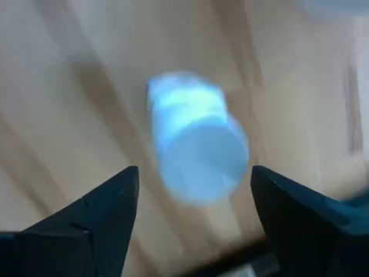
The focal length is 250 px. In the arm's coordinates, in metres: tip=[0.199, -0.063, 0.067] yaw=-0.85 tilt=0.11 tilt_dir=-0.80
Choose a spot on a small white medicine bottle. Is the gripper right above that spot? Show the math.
Small white medicine bottle: at (198, 150)
Going straight down, the gripper lands at: (203, 181)
Error right in the image: about -0.006 m
Error up in the image: about 0.019 m
Image right, in the arm's axes = (cos(yaw), sin(yaw)) = (cos(-0.85), sin(-0.85)) = (0.660, -0.751)
Image up, in the arm's axes = (-sin(yaw), cos(yaw)) = (0.751, 0.660)
Move = error right * image right + error up * image up = -0.006 * (0.660, -0.751) + 0.019 * (0.751, 0.660) = (0.010, 0.017) m
Target = tip + move = (0.199, -0.063) + (0.010, 0.017) = (0.209, -0.046) m
Distance to move = sqrt(0.010^2 + 0.017^2) = 0.01972 m
Lined up (within 0.02 m)? 0.01972 < 0.02, so yes
